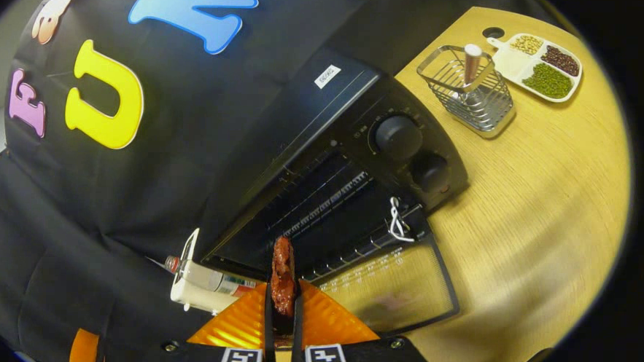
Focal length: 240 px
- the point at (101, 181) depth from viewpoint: 20.8 in
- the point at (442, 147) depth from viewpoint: 7.7 in
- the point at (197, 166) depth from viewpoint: 23.0 in
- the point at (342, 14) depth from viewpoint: 14.3 in
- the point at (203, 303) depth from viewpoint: 15.9 in
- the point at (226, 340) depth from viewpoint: 2.6 in
